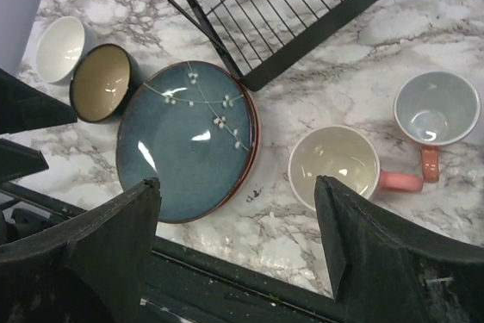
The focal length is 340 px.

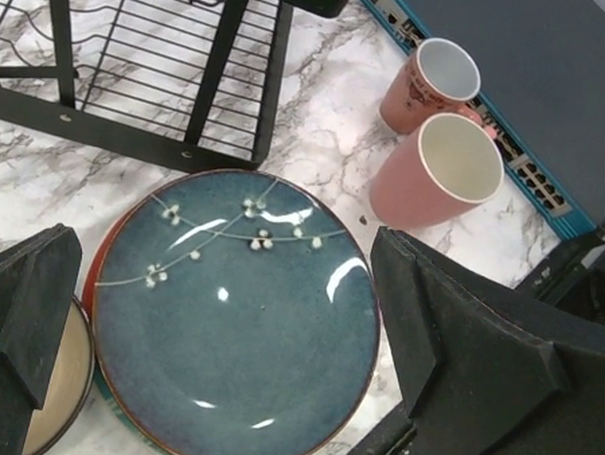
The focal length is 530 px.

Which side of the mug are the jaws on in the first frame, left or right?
left

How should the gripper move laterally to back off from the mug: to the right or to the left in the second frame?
left

